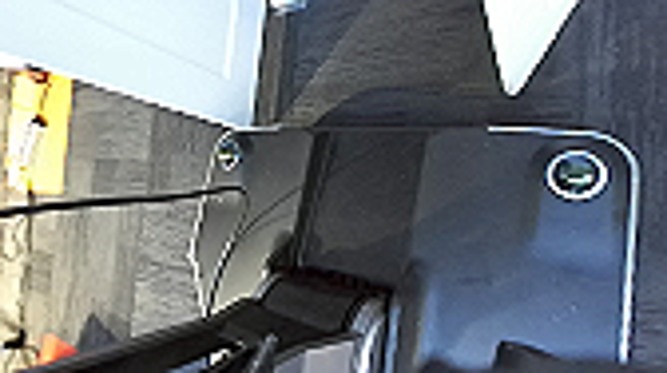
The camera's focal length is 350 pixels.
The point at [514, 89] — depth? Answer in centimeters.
Depth: 59.1 centimeters.
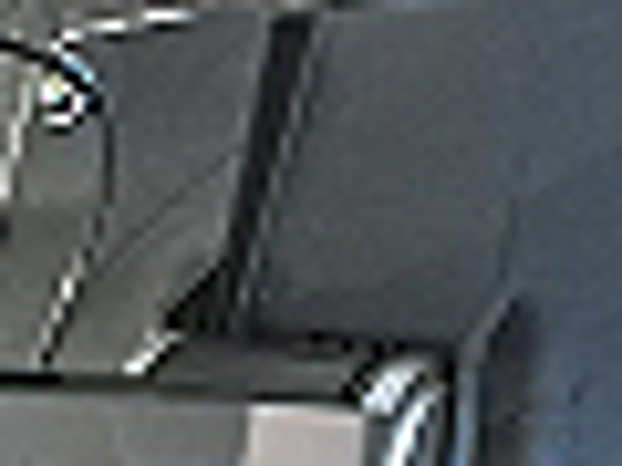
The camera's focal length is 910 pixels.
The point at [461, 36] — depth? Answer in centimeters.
Depth: 61.4 centimeters.
